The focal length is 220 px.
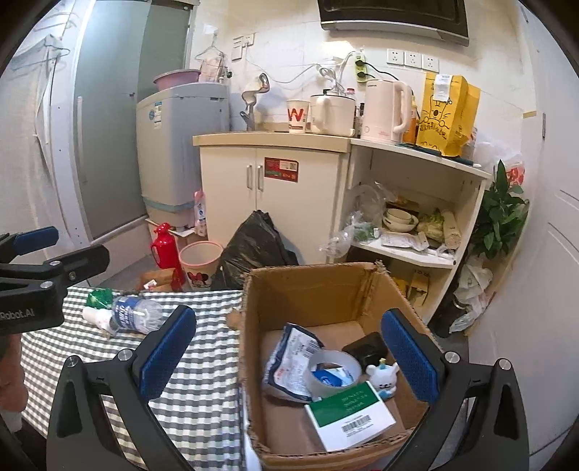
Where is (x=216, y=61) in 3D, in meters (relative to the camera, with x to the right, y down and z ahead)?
(-0.484, -1.215, 1.063)

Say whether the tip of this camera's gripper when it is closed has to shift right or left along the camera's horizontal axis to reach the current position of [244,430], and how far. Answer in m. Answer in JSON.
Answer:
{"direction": "left", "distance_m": 0.056}

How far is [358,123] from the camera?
73.1 cm

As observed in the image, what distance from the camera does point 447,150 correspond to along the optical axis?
1.817 feet

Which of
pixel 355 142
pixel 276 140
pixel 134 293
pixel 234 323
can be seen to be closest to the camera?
pixel 234 323

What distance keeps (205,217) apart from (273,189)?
48.1cm

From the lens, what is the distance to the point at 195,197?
1.017 metres

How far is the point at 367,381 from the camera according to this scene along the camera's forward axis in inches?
9.35

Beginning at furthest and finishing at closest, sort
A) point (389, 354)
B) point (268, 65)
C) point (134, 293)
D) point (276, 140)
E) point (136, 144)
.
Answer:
point (136, 144) > point (268, 65) > point (276, 140) > point (134, 293) > point (389, 354)

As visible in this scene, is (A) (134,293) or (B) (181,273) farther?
(B) (181,273)

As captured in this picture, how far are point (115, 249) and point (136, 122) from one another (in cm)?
82.9

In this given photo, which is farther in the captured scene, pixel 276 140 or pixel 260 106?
pixel 260 106

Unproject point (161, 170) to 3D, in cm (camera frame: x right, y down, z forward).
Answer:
(-67.4, -38.1, 99.3)

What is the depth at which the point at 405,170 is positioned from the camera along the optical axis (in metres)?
0.907

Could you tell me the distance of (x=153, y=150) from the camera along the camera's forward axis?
0.962 m

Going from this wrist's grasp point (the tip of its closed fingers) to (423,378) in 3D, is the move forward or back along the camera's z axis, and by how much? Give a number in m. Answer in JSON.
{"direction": "back", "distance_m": 0.067}

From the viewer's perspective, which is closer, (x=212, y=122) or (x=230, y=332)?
(x=230, y=332)

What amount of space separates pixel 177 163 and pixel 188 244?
0.452 metres

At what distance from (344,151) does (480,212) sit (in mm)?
569

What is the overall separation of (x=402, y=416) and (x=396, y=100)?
84.2cm

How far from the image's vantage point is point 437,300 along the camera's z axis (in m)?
0.756

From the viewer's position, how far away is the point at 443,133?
1.790 feet

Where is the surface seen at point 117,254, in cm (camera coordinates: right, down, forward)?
(-115.8, 7.6, 117.8)

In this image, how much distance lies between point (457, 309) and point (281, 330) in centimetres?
91.3

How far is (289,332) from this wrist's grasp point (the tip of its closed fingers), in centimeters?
21.8

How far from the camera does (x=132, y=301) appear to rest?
1.018ft

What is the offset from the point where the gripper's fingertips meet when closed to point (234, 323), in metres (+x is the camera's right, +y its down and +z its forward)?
(-0.069, 0.062, 0.129)
